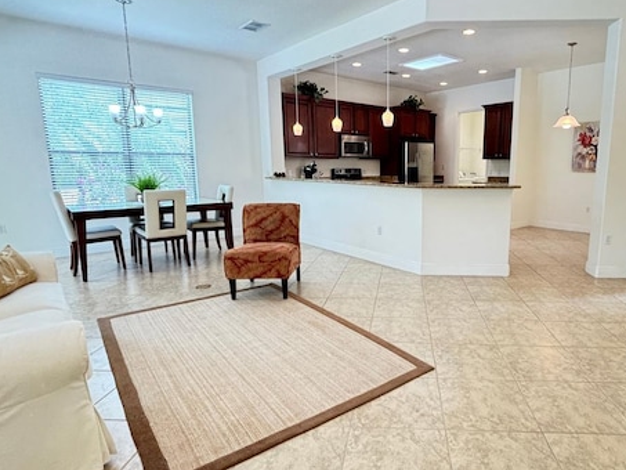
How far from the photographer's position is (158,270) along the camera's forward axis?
16.7 ft

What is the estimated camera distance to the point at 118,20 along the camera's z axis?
5.37 m

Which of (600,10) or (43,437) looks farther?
(600,10)

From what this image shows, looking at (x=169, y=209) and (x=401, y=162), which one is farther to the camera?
(x=401, y=162)

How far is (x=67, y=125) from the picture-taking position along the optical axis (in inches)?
232

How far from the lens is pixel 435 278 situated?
434cm

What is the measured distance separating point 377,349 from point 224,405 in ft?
3.53

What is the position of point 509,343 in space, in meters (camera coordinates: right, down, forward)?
(1.38, 0.76, 2.66)

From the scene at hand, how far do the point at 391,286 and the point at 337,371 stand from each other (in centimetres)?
183

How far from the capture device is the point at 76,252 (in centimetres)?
499

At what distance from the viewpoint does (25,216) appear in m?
5.67

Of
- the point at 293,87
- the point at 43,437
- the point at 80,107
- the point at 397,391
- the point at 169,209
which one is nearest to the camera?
the point at 43,437

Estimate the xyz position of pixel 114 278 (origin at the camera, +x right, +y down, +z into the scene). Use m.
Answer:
(-2.22, 0.51, 4.75)

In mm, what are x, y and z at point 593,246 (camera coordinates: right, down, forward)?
(3154, 135, 4258)

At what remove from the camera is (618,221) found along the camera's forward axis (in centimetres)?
407

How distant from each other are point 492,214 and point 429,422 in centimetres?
309

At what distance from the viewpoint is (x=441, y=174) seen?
29.8ft

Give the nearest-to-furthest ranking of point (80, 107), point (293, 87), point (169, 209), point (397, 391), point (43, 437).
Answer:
point (43, 437) < point (397, 391) < point (169, 209) < point (80, 107) < point (293, 87)

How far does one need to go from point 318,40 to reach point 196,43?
1833 millimetres

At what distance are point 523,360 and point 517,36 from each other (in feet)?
14.8

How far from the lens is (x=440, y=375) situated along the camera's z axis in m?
2.29

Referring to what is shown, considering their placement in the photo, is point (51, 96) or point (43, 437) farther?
point (51, 96)

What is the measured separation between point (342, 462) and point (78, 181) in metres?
5.74
